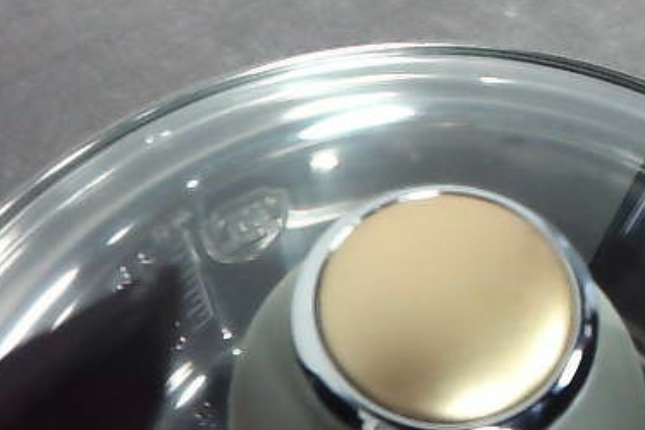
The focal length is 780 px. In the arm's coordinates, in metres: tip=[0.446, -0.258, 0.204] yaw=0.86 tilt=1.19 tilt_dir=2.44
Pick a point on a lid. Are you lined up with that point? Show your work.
Lid: pixel (217, 183)
Going straight down, the gripper lands at: (426, 286)
Gap right in the image ≈ -0.061 m
Gap up in the image ≈ 0.075 m
Image right, in the arm's axes = (cos(yaw), sin(yaw)) = (cos(0.86), sin(0.86)) = (0.652, 0.758)
Image up, in the arm's axes = (-sin(yaw), cos(yaw)) = (-0.758, 0.652)
Move = gap right * image right + gap up * image up = -0.061 * (0.652, 0.758) + 0.075 * (-0.758, 0.652) = (-0.097, 0.003) m
New position = tip + move = (0.446, -0.258) + (-0.097, 0.003) = (0.349, -0.255) m
Distance to move = sqrt((-0.097)^2 + 0.003^2) = 0.097 m
Lined up (within 0.02 m)? 0.097 >= 0.02, so no
